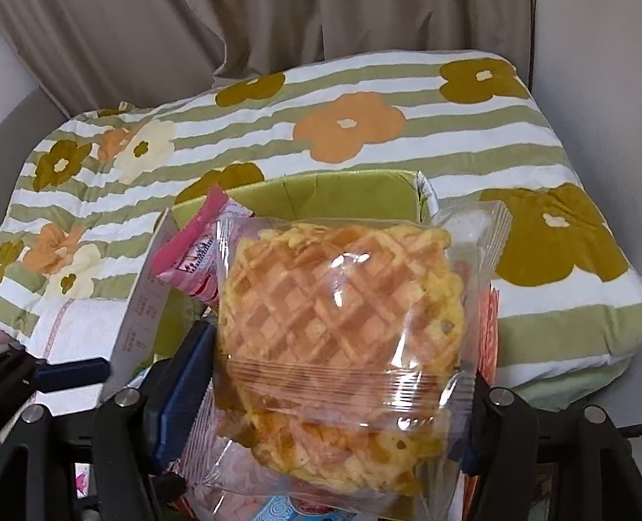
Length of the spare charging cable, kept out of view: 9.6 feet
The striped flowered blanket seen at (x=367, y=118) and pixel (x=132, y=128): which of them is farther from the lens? pixel (x=132, y=128)
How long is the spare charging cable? 9.6 feet
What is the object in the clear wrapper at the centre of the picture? A packaged waffle
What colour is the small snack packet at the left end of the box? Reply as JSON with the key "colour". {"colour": "pink"}
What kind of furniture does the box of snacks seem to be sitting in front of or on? A bed or sofa
